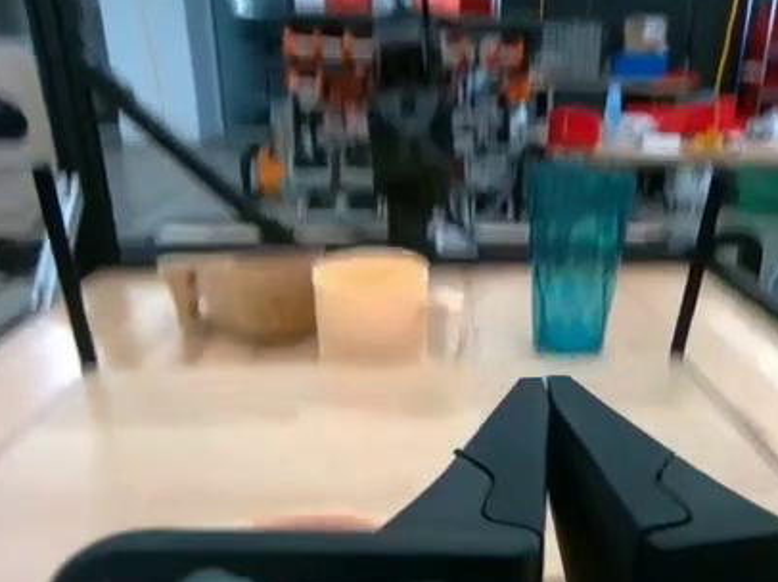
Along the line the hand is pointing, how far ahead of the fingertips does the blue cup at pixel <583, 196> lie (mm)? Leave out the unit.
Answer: 384
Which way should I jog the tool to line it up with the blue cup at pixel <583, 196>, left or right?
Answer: right
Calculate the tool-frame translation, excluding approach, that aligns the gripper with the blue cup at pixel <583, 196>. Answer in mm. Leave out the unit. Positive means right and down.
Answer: [67, 42]
